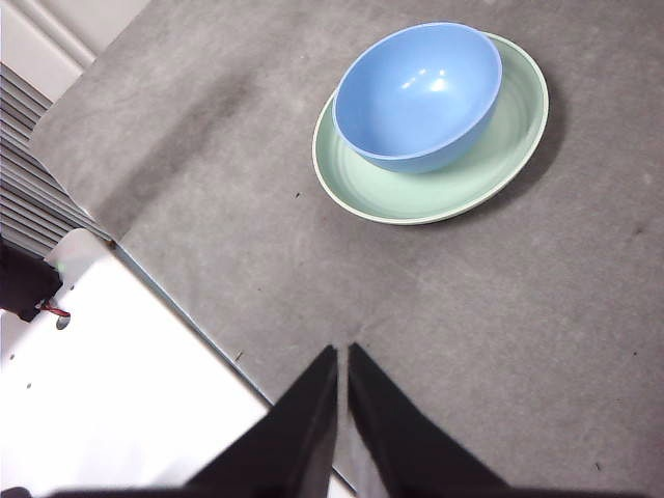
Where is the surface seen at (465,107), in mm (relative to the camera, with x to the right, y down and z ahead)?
(107, -120, 400)

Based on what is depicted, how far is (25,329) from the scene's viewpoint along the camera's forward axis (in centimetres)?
50.3

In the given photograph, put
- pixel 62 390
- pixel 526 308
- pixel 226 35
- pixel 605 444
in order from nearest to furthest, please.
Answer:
pixel 605 444
pixel 526 308
pixel 62 390
pixel 226 35

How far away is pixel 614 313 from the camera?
0.986ft

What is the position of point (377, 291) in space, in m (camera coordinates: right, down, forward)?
(0.029, 0.035, 0.371)

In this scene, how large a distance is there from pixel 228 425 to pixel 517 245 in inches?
10.24

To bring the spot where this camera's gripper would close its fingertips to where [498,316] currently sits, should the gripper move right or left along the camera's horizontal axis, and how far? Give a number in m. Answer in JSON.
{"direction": "right", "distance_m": 0.109}

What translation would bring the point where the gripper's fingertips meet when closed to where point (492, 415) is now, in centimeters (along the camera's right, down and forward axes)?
(9.7, 7.9, 18.0)

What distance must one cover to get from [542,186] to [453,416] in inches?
7.17

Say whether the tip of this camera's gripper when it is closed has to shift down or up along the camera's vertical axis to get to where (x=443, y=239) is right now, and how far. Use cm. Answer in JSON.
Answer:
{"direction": "up", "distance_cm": 3.6}

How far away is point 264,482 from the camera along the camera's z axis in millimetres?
67

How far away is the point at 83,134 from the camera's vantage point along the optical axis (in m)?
0.63

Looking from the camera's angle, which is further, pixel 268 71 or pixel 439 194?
pixel 268 71

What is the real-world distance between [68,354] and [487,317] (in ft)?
1.31

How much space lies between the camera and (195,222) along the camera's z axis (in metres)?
0.48

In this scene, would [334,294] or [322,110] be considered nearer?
[334,294]

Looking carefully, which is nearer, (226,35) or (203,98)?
(203,98)

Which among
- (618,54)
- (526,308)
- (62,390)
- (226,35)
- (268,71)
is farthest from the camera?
(226,35)

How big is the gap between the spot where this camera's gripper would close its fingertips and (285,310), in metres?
0.28

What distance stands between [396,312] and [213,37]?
1.516ft

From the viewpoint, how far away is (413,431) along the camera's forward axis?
80 mm

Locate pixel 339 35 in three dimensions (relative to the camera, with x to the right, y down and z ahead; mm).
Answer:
(-1, -236, 522)

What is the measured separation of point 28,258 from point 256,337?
0.902ft

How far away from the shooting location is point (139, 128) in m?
0.59

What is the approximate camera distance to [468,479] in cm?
6.7

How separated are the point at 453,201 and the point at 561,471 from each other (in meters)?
0.20

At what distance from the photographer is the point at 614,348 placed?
0.29 meters
